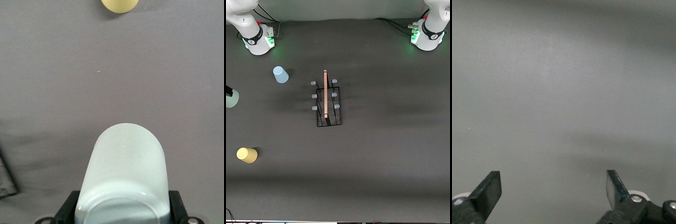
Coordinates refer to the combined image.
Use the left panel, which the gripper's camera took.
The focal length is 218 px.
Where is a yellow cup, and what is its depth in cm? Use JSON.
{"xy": [119, 0], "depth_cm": 34.0}
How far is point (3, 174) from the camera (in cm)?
51.5
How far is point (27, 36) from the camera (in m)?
0.42
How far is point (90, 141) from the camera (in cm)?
49.4
